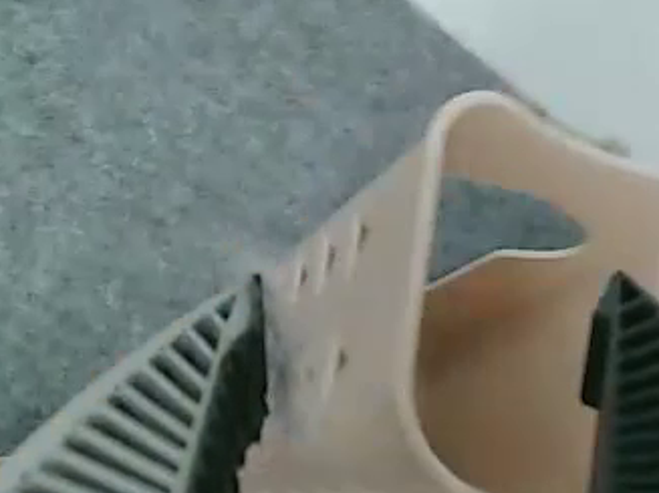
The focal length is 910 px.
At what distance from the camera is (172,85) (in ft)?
1.06

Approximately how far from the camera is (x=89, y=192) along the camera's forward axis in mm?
303

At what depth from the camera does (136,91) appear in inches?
12.55

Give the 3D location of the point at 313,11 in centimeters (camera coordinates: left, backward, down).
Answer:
(0.6, -35.6, -9.3)

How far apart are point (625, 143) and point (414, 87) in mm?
97

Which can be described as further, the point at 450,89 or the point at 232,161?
the point at 450,89

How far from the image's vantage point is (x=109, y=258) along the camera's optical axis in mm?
300

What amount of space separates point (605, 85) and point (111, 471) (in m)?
0.32

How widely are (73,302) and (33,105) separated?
6.8 centimetres

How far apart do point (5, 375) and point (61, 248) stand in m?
0.04

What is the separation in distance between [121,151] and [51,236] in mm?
38

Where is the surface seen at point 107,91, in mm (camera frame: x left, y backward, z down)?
(76, -314, -54)

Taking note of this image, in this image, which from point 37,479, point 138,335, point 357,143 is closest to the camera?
point 37,479

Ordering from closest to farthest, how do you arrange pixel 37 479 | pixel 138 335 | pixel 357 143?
1. pixel 37 479
2. pixel 138 335
3. pixel 357 143

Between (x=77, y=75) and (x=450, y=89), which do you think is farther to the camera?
(x=450, y=89)

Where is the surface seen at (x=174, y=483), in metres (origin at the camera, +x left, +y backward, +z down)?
(0.016, -0.096, 0.024)

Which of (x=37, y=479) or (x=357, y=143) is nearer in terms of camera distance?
(x=37, y=479)

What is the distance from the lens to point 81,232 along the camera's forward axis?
0.980ft

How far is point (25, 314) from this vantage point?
0.938 feet

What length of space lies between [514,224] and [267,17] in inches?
5.07

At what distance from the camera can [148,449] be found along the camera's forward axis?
3.94 inches

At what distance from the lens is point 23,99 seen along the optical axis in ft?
0.99

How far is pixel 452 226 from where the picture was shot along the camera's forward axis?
35.5 cm
